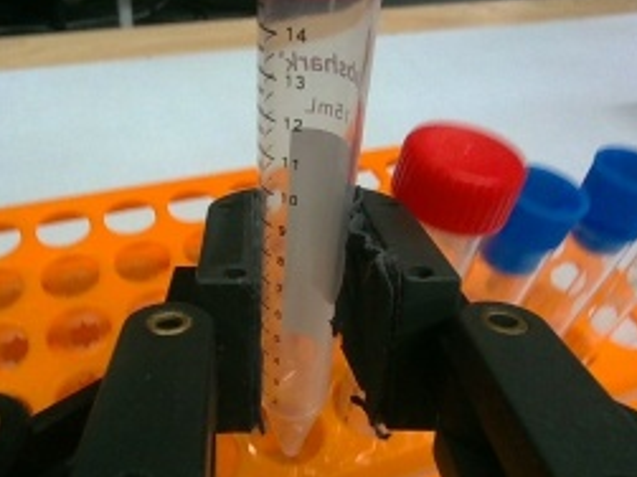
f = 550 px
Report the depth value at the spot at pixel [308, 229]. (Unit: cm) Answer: Roughly 8.3 centimetres from the viewpoint.
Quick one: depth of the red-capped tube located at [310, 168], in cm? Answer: Depth: 7.6 centimetres.
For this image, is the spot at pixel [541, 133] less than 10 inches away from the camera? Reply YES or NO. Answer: NO
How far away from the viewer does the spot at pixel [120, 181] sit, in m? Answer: Maybe 0.272 metres.
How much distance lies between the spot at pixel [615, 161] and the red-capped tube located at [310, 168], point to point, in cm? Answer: The distance is about 8.0 centimetres.
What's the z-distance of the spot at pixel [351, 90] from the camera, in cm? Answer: Roughly 7.0 centimetres.
